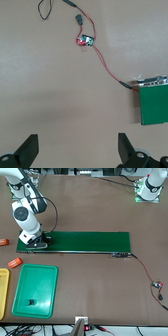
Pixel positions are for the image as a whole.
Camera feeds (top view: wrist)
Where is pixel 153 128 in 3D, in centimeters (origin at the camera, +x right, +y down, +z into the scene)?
(30.7, 19.7, 58.4)

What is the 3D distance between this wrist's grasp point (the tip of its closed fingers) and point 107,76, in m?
0.426

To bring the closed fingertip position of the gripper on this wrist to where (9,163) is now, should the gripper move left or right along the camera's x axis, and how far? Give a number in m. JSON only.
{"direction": "left", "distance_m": 0.048}

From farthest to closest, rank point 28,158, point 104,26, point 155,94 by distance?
point 104,26
point 155,94
point 28,158

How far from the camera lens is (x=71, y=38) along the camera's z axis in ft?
1.815

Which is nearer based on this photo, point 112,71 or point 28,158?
point 28,158

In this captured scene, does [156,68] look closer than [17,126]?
Yes

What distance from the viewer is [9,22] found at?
558 millimetres

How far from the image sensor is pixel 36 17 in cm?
54.9

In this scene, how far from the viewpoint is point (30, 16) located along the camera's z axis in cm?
55.0

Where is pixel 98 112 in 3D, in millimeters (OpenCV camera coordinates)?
(65, 124, 589)

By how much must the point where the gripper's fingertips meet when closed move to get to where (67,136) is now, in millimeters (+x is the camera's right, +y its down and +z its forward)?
(-68, 173, 449)

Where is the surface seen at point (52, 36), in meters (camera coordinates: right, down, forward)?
(-0.129, -0.192, 0.556)

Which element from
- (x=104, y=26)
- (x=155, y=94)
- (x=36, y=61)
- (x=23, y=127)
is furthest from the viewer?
(x=23, y=127)

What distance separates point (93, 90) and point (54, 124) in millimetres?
235

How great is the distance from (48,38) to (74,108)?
1.016 feet

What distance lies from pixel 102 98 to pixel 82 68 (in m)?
0.155

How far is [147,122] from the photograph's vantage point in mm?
511

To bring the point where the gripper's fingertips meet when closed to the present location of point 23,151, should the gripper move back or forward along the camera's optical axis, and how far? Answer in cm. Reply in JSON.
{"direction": "back", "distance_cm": 4.7}

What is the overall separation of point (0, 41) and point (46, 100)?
0.309m

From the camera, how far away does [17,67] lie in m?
0.583

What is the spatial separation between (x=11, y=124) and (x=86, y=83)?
0.391 metres

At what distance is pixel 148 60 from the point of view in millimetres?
546

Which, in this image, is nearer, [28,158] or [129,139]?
[28,158]

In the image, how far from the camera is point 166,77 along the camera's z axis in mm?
515

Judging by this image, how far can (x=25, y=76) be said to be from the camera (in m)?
0.586

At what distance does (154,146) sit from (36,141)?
0.624m
